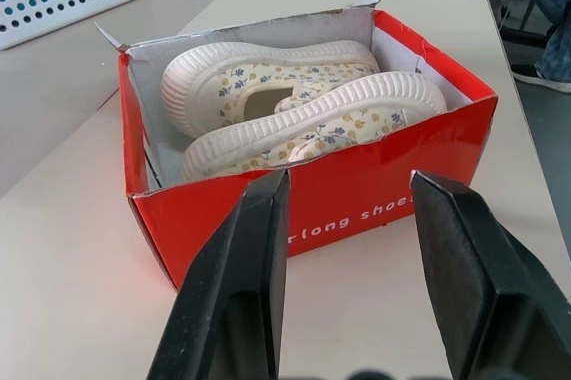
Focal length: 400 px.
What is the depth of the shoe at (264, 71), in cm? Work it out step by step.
Real size ≈ 13.8 cm
Edge pixels: (164, 102), (358, 43)
Size in pixels = √((358 - 164)² + (102 - 43)²) = 203 px
Distance from the camera = focal length × real size / size in pixels = 400 × 13.8 / 203 = 27.2 cm
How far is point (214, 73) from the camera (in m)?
0.25
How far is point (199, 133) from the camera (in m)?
0.26
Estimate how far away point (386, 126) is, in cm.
20.8
